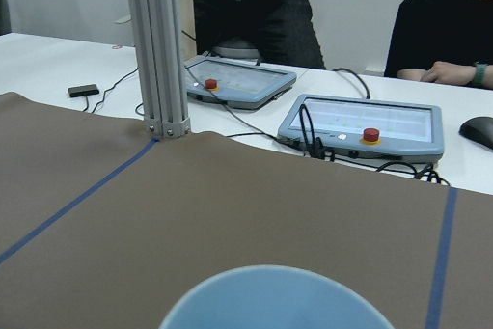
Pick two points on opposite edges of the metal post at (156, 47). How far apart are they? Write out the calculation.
Real span ≈ 6.4 cm
Endpoints: (136, 49), (182, 45)
Span in the image = √((182 − 136)² + (49 − 45)²) = 46 px
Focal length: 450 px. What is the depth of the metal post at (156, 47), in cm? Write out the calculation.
Depth = focal length × real span ÷ span in the image = 450 × 6.4 ÷ 46 = 62.6 cm
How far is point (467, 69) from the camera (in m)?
1.178
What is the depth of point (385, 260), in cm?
43.0
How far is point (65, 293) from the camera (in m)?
0.405
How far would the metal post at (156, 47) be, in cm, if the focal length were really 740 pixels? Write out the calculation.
Depth = focal length × real span ÷ span in the image = 740 × 6.4 ÷ 46 = 103.0 cm
